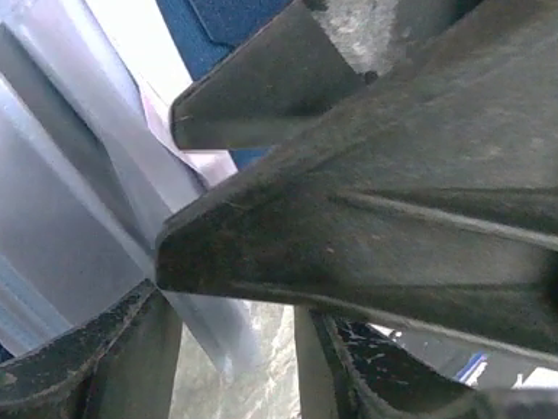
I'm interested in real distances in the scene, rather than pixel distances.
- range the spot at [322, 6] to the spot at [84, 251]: 90 millimeters
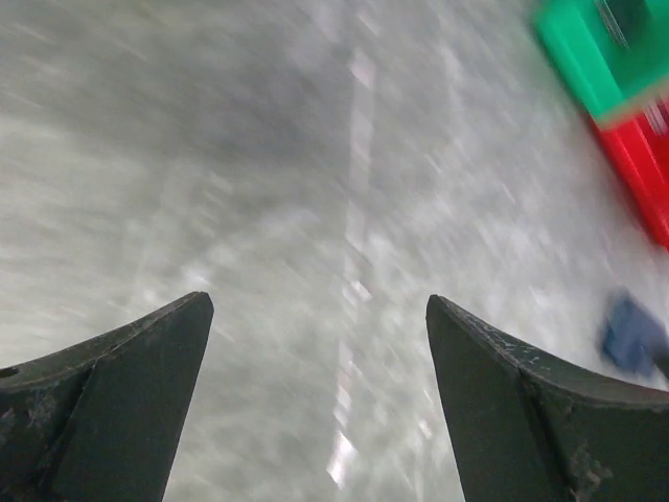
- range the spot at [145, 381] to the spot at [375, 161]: 248 millimeters
